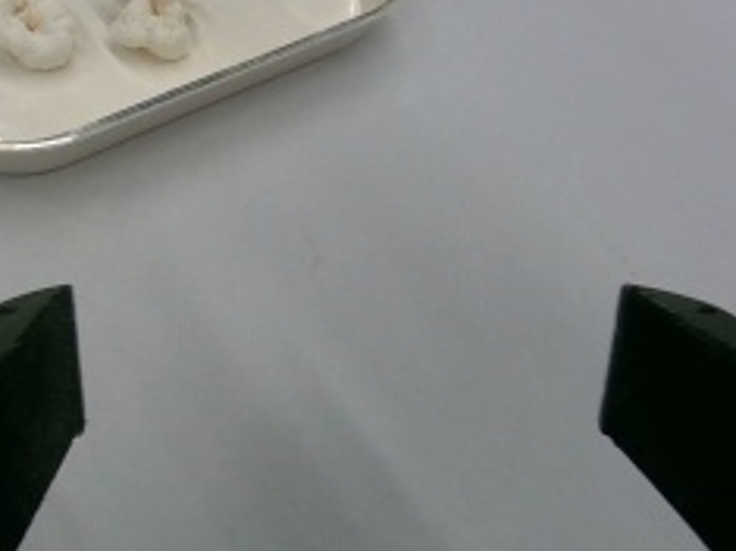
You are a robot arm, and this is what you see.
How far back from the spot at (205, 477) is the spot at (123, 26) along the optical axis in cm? roughly 3.6 cm
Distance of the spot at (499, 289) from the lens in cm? roughly 18.0 cm
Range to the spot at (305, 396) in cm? roughly 14.9 cm
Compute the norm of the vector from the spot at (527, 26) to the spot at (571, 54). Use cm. roughly 1.7 cm
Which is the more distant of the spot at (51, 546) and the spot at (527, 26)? the spot at (527, 26)
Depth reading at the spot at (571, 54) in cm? roughly 23.8 cm
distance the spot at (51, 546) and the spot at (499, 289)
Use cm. roughly 11.9 cm
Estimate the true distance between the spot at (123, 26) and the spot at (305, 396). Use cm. roughly 10.5 cm
